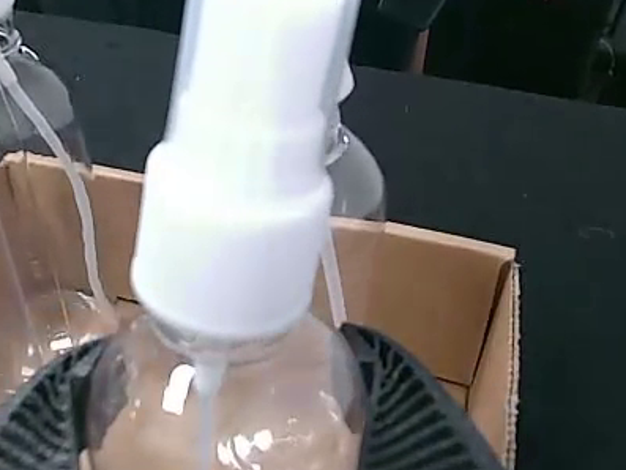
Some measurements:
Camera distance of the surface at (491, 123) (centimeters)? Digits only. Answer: 31.6
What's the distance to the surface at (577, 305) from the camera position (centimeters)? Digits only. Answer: 23.9
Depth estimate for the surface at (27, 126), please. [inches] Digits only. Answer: 6.6
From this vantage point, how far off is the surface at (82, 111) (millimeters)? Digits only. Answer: 314
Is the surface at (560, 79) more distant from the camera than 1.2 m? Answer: yes
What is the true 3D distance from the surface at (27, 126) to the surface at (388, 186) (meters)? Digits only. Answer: 0.151
